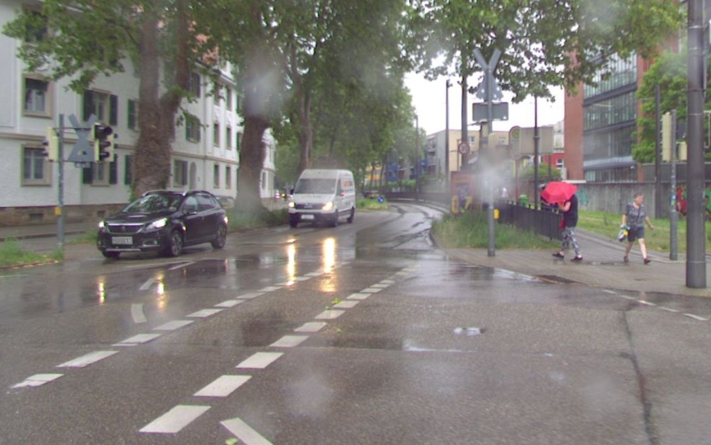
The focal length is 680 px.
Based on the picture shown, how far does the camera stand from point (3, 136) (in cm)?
3060

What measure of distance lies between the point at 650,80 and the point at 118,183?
3644 cm

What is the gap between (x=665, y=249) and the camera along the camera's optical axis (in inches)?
703

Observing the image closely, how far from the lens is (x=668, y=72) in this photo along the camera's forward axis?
152ft

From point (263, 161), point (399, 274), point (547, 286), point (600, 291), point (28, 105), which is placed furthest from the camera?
point (28, 105)

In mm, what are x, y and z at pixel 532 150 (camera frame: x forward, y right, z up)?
(20999, 5652, 2224)

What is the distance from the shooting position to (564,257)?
50.0 ft

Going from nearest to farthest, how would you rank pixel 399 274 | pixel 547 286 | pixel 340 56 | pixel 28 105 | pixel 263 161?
pixel 547 286, pixel 399 274, pixel 340 56, pixel 263 161, pixel 28 105

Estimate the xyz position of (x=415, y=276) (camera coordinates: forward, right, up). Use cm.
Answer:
(1261, 112, -96)

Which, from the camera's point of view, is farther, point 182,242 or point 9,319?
point 182,242

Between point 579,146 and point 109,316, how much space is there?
49752mm

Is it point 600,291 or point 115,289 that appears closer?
point 600,291

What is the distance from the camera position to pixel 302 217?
29.6 meters

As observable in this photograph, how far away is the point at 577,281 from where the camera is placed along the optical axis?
38.6 feet

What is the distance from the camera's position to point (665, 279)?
39.2 feet

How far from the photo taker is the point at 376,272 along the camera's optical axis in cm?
1293

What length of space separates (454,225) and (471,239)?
5981 mm

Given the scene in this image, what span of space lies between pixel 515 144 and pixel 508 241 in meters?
5.99

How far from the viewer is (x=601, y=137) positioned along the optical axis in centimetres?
6337

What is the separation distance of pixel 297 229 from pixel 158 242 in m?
13.9

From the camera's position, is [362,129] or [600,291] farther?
[362,129]

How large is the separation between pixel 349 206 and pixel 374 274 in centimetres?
2003

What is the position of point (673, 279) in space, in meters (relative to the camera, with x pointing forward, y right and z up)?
(11.80, 5.79, -1.03)
